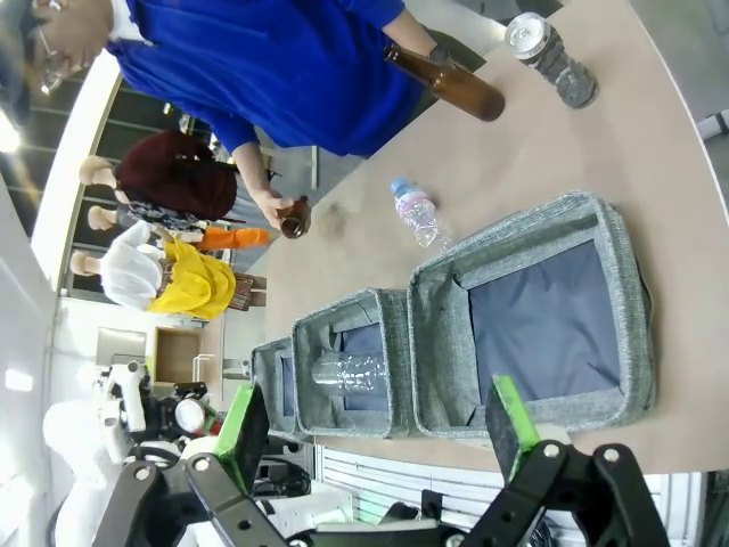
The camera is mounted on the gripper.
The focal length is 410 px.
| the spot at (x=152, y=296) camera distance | 2369 mm. |
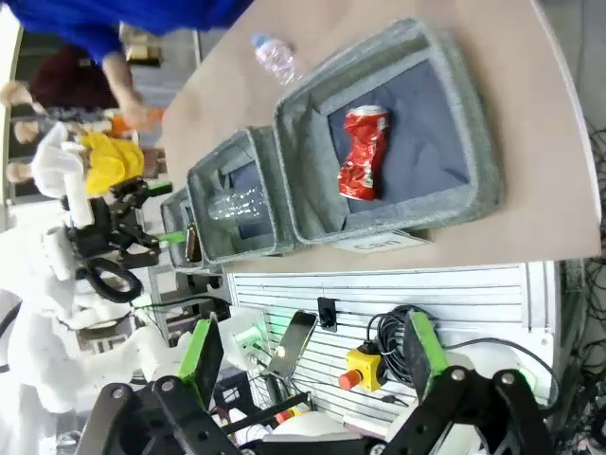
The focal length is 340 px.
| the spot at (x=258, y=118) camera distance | 681 mm. |
